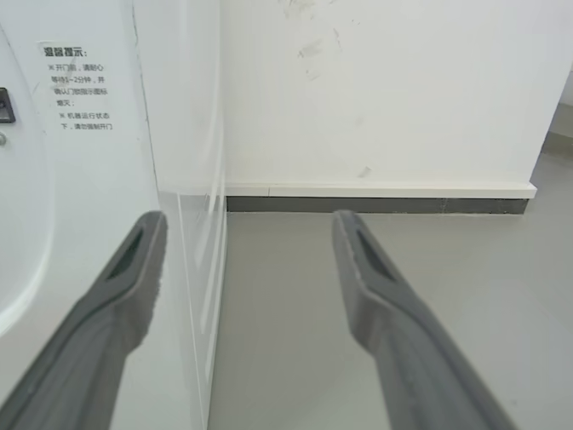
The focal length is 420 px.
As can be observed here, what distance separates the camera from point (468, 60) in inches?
32.69

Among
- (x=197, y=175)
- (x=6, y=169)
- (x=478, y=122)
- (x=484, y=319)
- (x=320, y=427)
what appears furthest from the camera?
(x=478, y=122)

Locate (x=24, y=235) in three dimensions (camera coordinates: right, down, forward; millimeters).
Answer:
(-196, 16, 297)

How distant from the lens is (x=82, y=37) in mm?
204

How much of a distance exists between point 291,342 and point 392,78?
53.7 cm

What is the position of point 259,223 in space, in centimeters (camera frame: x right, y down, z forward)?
(-6.4, 1.9, 97.2)

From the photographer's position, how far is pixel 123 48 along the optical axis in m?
0.21

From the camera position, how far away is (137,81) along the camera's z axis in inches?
8.68

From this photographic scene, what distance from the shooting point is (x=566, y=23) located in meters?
0.80

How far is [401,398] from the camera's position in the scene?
7.4cm

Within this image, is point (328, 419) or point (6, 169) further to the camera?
point (328, 419)

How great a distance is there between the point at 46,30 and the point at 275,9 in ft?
2.10

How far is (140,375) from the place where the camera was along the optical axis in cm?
37.0

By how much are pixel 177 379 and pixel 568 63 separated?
2.959ft

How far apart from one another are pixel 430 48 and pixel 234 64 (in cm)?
37.4

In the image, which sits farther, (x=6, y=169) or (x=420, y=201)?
(x=420, y=201)

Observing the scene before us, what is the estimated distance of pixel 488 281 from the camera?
33.22 inches

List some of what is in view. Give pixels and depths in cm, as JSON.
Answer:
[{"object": "dark skirting", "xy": [381, 203], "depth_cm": 99.5}]
